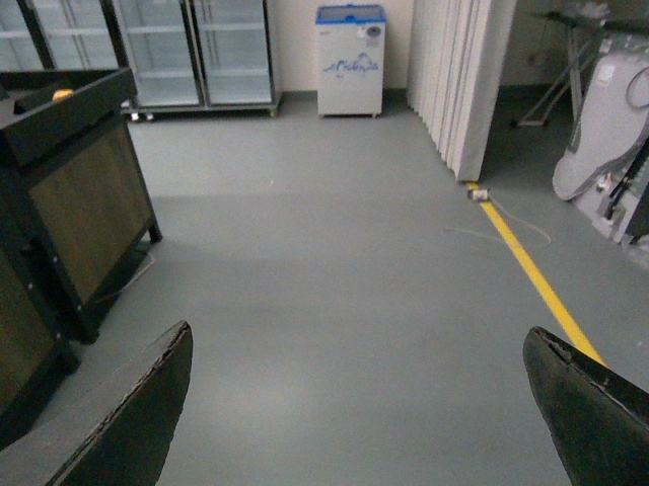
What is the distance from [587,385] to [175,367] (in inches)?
3.33

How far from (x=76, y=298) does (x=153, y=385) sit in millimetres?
1241

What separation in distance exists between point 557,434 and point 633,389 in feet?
0.067

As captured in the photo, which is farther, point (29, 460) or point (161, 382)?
point (161, 382)

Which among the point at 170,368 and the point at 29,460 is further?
the point at 170,368

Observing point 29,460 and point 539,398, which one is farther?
point 539,398

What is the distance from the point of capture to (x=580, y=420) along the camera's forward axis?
81 mm

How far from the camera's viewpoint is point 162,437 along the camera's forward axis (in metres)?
0.085

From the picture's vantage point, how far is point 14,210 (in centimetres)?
93.7

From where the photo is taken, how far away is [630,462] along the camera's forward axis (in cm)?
7.0

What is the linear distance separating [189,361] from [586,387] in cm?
8.6

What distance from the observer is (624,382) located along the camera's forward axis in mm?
77

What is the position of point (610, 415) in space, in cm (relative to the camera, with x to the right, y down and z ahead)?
(5.2, 3.1, 7.3)

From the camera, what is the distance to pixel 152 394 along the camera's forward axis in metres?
0.079

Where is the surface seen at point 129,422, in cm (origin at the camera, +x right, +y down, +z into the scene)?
(-3.5, 3.2, 7.2)

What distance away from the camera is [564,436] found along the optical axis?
0.281ft

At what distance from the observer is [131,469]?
0.244 ft

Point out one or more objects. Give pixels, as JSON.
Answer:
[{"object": "white freezer", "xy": [351, 62]}, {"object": "folding partition", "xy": [466, 82]}]
